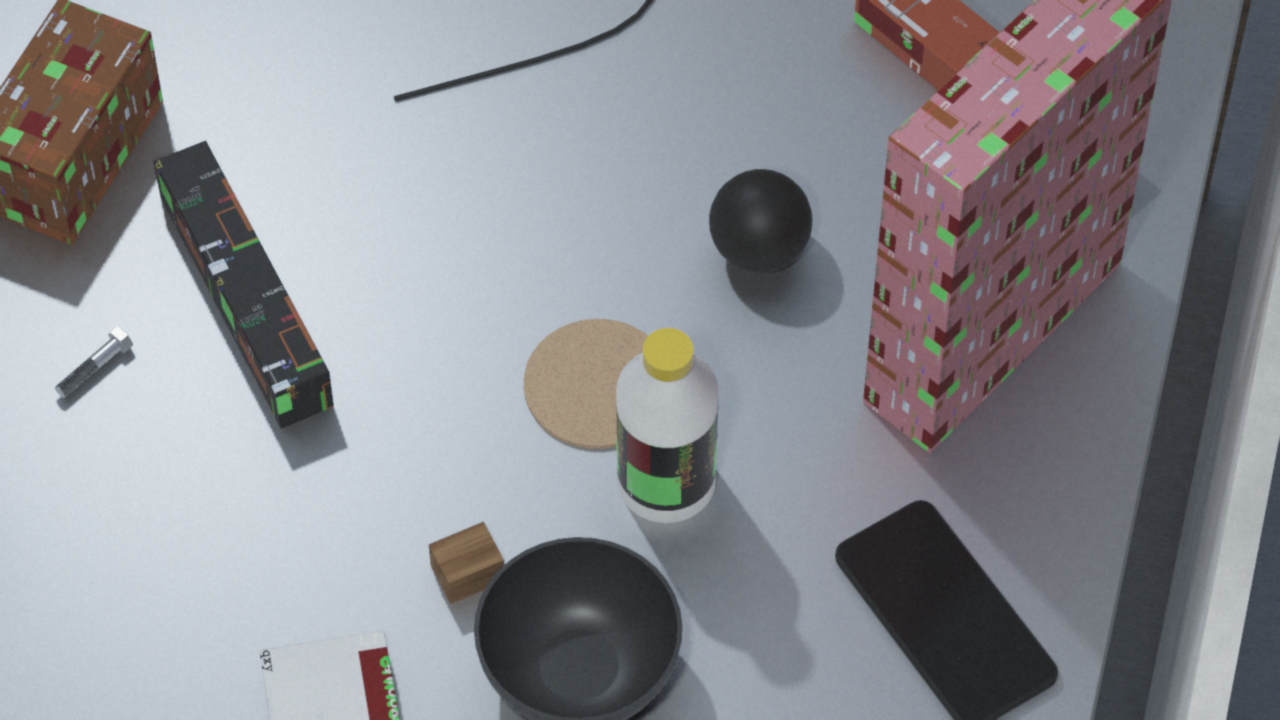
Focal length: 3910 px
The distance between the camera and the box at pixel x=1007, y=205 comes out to 2.28 metres.
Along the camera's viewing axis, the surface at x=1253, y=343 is 2.37 metres out.
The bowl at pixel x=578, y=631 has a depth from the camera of 2.39 metres.
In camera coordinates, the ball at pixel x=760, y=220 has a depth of 2.48 metres.
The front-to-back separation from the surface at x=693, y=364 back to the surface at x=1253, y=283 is 0.37 metres.
